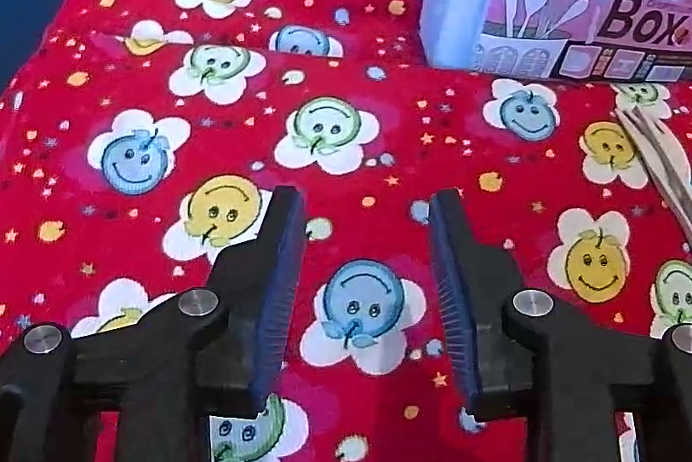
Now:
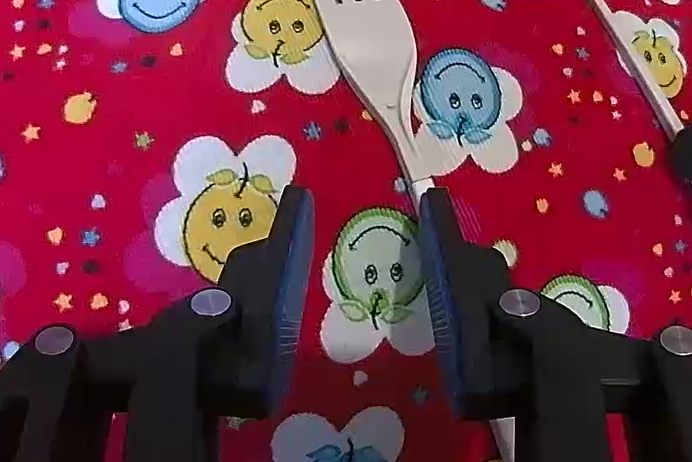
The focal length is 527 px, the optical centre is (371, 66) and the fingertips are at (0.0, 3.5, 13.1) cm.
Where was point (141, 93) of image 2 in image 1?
[532, 177]
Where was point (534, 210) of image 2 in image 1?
out of view
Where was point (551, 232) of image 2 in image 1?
out of view
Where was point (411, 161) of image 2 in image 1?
out of view
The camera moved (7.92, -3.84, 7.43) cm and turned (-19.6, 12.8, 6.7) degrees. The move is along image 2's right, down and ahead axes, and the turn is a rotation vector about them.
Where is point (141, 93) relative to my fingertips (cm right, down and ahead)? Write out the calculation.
Match in image 1: (532, 177)
Lens distortion: too large to triangulate
Depth ≈ 13.2 cm
Right of the camera ≈ -6.2 cm
Down from the camera ≈ 0.7 cm
From the fingertips = (right, down, depth) − fingertips = (-6.2, 0.7, 13.2) − (0.0, 3.5, 13.1) = (-6.2, -2.8, 0.1) cm
Would the fingertips close on that exact spot? no
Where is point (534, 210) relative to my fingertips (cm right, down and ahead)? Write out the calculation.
Match in image 1: out of view, so can't triangulate
Depth ≈ 14.1 cm
Right of the camera ≈ 4.6 cm
Down from the camera ≈ 4.1 cm
From the fingertips = (right, down, depth) − fingertips = (4.6, 4.1, 14.1) − (0.0, 3.5, 13.1) = (4.6, 0.6, 1.0) cm
Would the fingertips close on that exact spot? maybe
